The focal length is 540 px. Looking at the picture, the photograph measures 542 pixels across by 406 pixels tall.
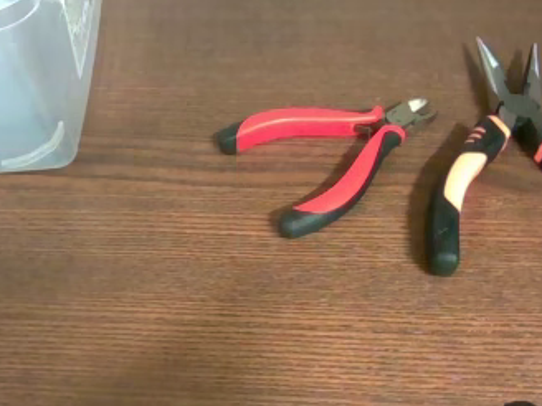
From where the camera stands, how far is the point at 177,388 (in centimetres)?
19.7

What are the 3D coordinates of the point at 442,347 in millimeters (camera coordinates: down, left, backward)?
(57, -66, -211)

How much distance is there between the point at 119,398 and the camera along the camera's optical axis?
0.194m

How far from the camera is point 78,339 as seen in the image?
0.680 ft

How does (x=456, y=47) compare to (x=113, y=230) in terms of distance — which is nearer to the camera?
(x=113, y=230)

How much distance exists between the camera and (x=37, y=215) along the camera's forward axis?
0.243m

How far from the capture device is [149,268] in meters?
0.228

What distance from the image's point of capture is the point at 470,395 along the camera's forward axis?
20.0 cm

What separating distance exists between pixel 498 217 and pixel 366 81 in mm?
105

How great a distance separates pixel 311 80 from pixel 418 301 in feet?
0.465

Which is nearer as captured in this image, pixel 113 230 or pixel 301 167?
pixel 113 230

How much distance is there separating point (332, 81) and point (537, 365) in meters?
0.175

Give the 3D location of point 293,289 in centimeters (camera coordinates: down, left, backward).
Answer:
(3.6, -0.9, -22.4)

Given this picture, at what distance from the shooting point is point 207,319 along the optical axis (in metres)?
0.215

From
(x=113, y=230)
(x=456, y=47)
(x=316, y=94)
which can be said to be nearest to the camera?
(x=113, y=230)

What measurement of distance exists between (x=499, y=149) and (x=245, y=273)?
0.440ft

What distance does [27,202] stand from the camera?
0.248 metres

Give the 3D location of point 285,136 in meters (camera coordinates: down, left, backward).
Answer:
(-0.034, -0.007, -0.275)

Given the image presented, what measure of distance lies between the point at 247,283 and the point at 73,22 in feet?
0.492

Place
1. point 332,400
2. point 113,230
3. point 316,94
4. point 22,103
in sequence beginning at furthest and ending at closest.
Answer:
point 316,94, point 113,230, point 22,103, point 332,400

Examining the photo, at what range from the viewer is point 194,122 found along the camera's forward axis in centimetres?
28.3
